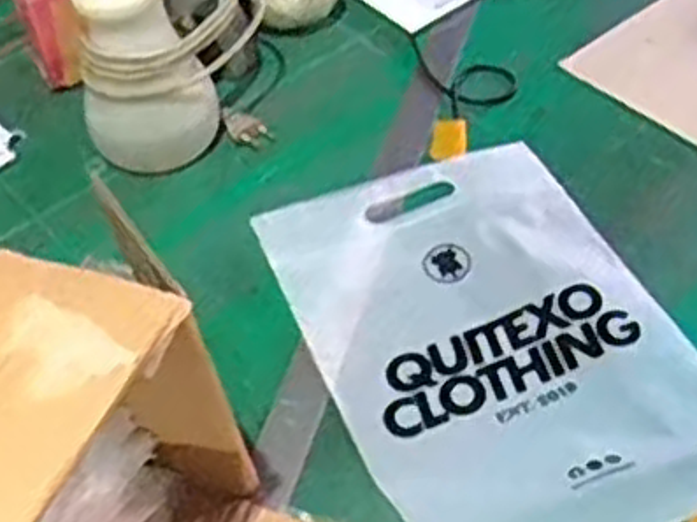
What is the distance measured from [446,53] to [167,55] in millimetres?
266

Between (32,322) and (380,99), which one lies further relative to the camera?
(380,99)

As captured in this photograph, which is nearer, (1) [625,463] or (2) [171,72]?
(1) [625,463]

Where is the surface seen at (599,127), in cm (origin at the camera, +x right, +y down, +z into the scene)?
(21.6, -11.5, 90.3)

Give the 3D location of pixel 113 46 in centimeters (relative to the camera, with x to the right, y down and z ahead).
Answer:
(-18.3, -16.7, 83.7)

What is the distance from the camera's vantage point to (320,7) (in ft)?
3.29

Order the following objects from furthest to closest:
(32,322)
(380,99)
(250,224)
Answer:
(380,99) > (250,224) > (32,322)

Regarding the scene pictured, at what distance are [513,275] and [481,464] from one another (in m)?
0.17

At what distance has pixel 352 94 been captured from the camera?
963 mm

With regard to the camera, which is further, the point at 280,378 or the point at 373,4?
the point at 373,4

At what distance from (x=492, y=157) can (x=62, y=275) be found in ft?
1.47

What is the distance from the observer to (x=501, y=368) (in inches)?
29.36

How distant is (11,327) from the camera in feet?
1.60

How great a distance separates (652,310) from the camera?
76.8cm

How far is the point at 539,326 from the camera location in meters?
0.76

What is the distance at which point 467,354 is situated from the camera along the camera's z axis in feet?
2.49

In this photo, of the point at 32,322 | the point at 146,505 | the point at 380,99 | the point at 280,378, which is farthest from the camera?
the point at 380,99

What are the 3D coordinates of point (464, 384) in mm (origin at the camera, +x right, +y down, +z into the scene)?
(81, 85, 739)

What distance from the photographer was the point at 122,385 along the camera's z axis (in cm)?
48.1

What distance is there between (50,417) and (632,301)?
0.46 meters

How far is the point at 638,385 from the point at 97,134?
18.97 inches

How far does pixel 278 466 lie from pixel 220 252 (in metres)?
0.19

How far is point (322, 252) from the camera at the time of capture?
82.2 cm
